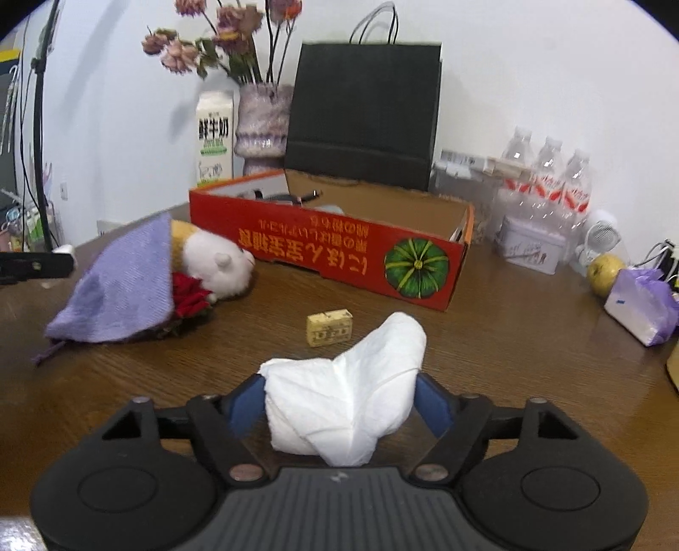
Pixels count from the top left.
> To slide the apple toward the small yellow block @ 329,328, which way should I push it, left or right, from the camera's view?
left
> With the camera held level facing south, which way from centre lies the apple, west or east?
west
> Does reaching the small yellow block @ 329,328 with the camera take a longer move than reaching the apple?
no
